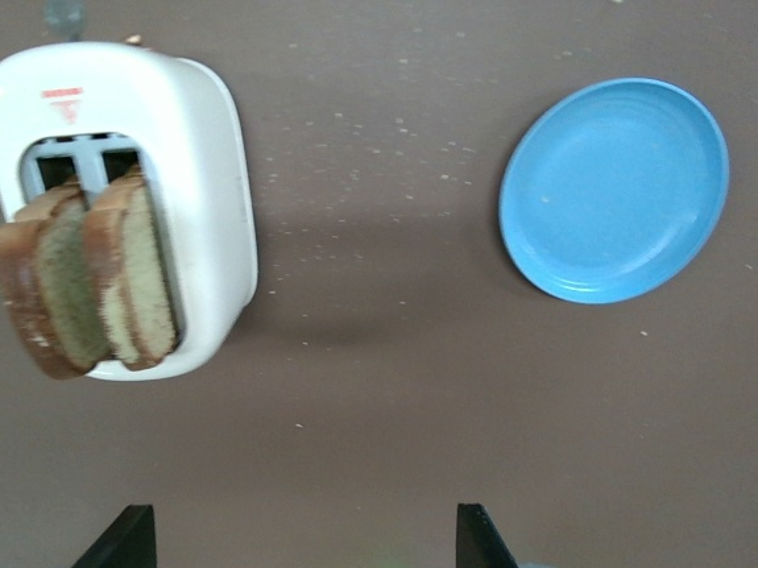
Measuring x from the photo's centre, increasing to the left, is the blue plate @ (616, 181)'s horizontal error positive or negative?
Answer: Negative
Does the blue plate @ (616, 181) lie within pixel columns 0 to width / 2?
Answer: No
